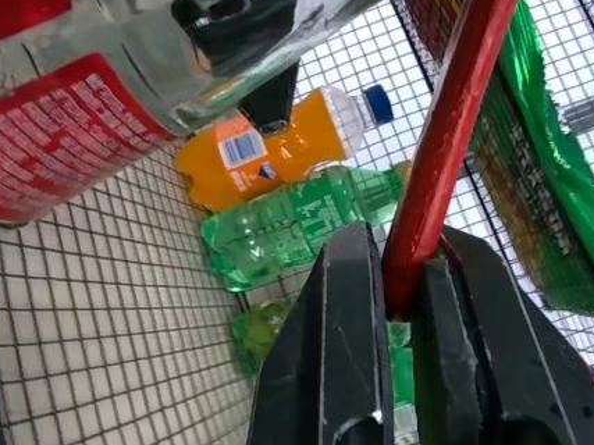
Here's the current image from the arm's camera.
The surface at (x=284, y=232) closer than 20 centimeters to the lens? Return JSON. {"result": false}
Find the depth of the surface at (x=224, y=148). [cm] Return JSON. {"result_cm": 41.0}
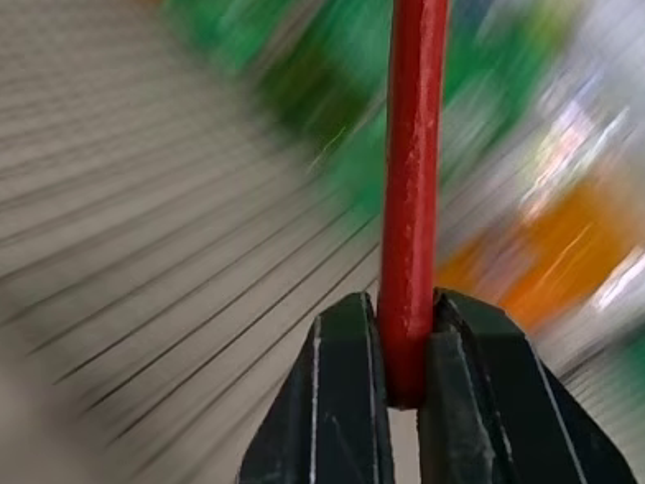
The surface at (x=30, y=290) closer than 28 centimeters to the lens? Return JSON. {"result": true}
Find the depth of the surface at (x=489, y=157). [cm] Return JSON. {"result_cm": 34.1}
